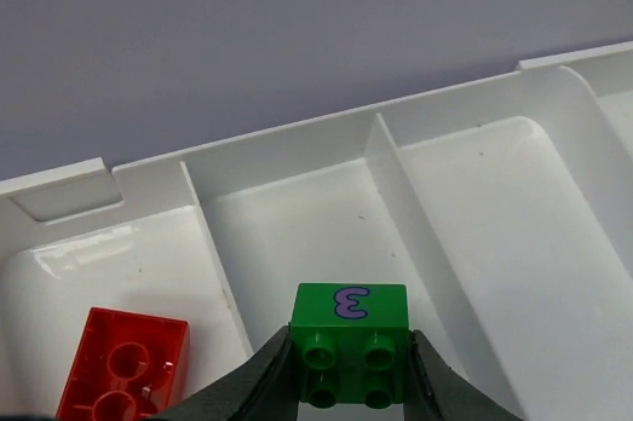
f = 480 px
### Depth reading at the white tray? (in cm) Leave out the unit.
19.5

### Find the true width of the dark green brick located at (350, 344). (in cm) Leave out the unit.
3.1

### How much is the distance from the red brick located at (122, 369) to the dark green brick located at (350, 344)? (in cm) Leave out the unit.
8.3

